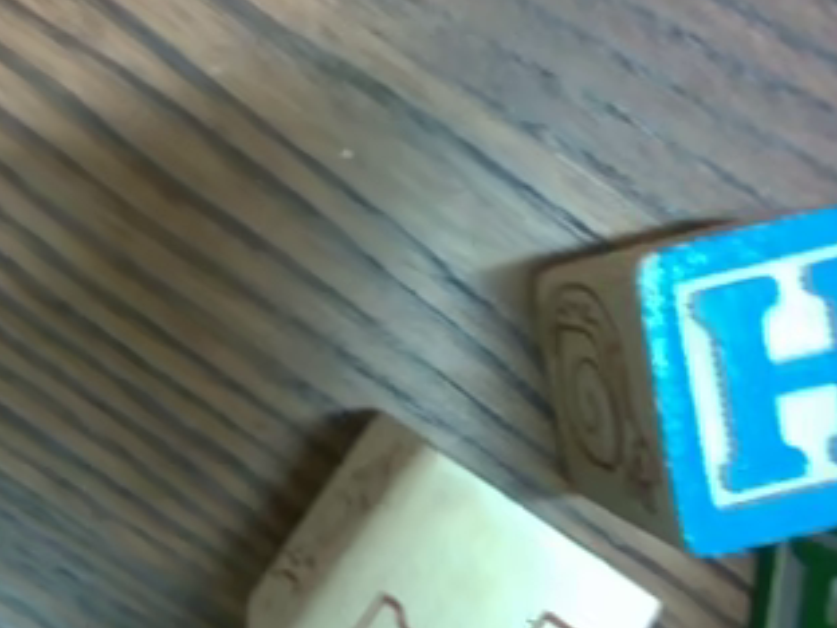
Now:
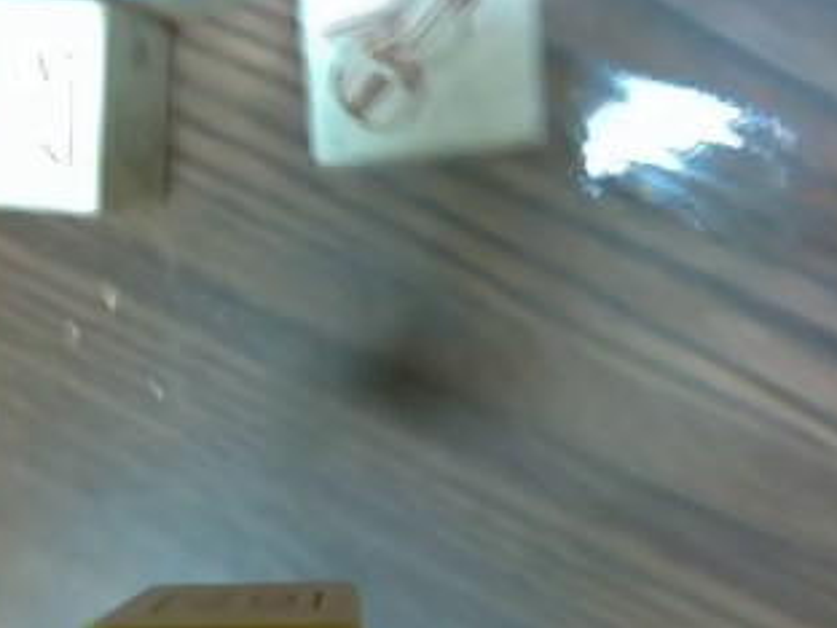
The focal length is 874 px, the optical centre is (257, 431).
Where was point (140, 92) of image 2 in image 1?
hidden
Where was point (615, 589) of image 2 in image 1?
out of view
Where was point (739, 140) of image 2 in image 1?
out of view
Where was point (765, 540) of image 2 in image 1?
out of view
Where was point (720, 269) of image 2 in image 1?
out of view
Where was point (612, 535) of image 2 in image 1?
out of view
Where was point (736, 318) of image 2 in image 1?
out of view
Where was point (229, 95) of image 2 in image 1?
hidden
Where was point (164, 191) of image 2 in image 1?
out of view
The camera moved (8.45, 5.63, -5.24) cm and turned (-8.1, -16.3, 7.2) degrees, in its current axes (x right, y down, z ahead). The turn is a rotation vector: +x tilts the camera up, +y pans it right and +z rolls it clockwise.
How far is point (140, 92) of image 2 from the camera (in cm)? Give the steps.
In image 1: hidden, so can't triangulate
Estimated depth: about 14.1 cm
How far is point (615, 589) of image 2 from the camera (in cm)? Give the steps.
In image 1: out of view, so can't triangulate
Estimated depth: about 15.9 cm
